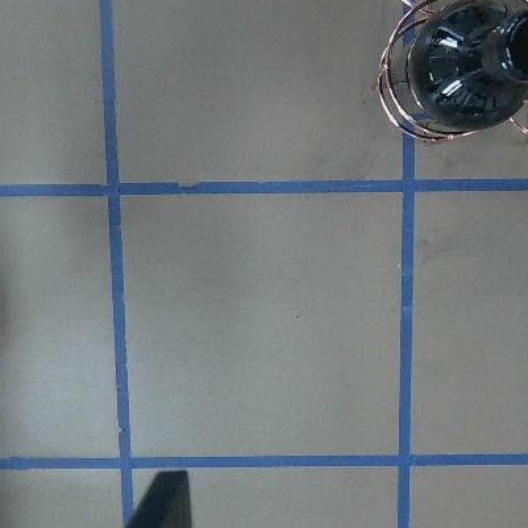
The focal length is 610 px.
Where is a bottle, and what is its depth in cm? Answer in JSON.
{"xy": [477, 58], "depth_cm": 31.4}
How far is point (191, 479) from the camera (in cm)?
54.1
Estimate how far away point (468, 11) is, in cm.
33.0
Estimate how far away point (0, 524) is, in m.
0.55
